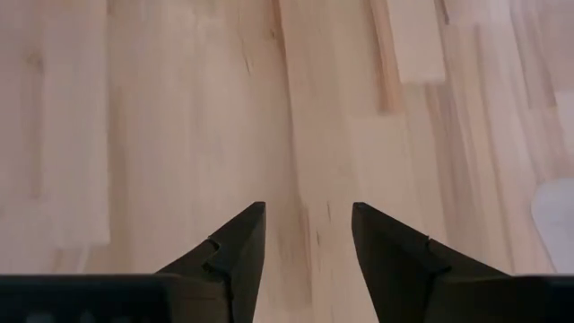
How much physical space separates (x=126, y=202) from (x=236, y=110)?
0.339ft

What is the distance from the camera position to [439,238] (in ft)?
0.735

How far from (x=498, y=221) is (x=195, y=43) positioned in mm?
279

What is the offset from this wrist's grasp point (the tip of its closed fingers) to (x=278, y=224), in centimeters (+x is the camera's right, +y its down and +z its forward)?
(-1.6, 2.7, 10.6)

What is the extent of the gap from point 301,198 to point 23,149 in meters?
0.204

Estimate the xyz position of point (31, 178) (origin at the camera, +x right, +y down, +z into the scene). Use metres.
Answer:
(-0.180, 0.011, 0.205)

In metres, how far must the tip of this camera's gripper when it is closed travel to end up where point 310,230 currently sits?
0.112

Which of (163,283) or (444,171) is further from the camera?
(444,171)

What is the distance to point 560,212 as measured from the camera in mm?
236

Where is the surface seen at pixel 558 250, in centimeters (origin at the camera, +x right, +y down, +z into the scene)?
(21.7, 7.0, 23.1)

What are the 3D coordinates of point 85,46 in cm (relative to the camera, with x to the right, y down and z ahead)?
(-15.4, -9.0, 22.2)

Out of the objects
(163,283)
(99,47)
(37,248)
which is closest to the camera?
(163,283)

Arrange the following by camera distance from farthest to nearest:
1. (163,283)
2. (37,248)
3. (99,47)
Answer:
(99,47) → (37,248) → (163,283)

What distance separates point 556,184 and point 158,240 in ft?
1.045

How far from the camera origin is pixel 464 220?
0.228m

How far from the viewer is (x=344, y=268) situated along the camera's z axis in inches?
8.44

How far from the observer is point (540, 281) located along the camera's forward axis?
0.124 feet

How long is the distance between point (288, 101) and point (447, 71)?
0.139 m

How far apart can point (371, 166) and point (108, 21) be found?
0.774 feet

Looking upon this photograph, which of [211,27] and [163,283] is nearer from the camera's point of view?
[163,283]

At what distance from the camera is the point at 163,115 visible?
0.220 metres

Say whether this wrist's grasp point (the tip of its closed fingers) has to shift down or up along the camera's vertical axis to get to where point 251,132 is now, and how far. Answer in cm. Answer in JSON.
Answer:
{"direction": "up", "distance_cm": 4.2}

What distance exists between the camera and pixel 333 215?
0.219 m

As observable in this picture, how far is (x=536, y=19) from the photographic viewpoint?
0.856ft

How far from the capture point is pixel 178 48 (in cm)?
22.8

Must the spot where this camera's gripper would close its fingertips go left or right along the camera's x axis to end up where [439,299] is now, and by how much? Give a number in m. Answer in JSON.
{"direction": "right", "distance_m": 0.020}

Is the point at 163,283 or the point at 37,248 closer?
the point at 163,283
